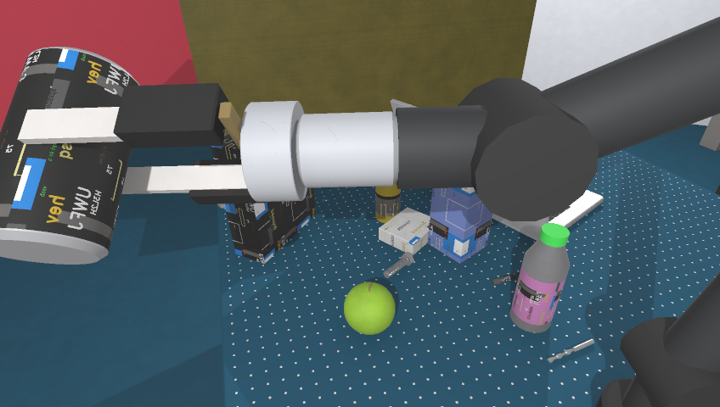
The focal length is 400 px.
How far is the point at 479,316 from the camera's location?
547mm

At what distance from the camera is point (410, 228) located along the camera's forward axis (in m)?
0.680

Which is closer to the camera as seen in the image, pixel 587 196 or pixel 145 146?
pixel 145 146

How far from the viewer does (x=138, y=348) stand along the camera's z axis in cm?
144.7

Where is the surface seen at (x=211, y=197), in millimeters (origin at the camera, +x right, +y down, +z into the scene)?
(-102, -4, 278)

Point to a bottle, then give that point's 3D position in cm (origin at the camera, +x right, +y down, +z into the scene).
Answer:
(541, 280), at (21.5, 9.1, 47.8)

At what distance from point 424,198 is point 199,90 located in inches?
25.29

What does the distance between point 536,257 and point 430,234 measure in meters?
0.215

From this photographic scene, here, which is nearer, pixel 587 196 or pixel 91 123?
pixel 91 123

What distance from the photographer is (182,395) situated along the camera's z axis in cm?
128.7

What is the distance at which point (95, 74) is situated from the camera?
244 mm

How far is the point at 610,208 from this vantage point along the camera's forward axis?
30.17 inches

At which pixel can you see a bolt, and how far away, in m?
[399, 264], 0.619 m

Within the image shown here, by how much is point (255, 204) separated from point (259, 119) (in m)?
0.390

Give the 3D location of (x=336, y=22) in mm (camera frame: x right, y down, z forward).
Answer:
(-60, -468, 1039)

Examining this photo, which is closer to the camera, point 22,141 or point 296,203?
point 22,141

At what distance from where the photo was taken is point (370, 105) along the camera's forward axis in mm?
1185

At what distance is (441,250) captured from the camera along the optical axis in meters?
0.661

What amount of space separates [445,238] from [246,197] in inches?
16.90
